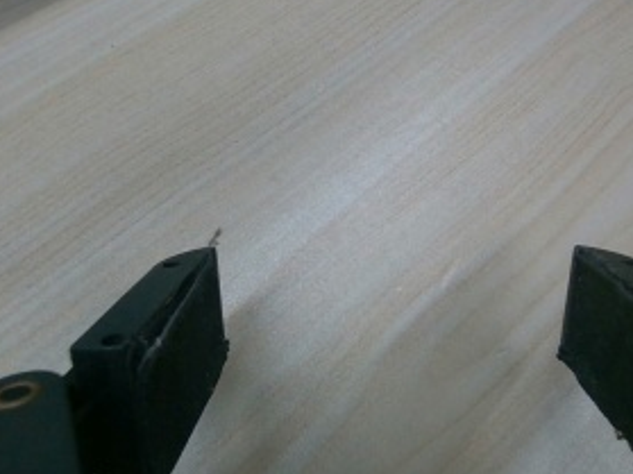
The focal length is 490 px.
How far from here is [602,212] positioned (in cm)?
12.5

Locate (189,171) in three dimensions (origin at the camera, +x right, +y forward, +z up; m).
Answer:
(-0.032, 0.130, 0.017)

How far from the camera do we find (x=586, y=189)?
128mm

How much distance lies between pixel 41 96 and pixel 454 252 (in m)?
0.118

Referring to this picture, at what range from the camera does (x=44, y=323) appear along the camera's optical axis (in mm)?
115

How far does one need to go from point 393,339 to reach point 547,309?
0.039m

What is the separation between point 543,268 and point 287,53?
94 mm

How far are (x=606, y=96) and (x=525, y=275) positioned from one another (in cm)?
6.6

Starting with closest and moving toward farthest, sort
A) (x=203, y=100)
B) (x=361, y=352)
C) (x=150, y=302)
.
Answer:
(x=150, y=302) → (x=361, y=352) → (x=203, y=100)

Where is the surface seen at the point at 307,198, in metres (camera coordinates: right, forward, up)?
(-0.002, 0.127, 0.010)

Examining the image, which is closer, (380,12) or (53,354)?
(53,354)

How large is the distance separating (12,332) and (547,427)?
0.121 metres

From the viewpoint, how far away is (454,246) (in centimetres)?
12.2

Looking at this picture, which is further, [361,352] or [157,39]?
[157,39]

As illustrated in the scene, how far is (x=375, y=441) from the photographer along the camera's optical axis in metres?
0.104

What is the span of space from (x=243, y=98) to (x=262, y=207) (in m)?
0.034

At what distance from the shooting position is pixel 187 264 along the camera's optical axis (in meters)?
0.083

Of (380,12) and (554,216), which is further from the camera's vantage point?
(380,12)

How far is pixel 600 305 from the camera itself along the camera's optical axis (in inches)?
3.00

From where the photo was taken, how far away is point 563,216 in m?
0.125

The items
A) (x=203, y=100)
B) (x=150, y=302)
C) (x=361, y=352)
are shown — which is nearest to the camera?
(x=150, y=302)

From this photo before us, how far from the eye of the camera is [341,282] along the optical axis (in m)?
0.118

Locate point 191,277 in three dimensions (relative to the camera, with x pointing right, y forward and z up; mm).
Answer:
(-20, 81, -7)
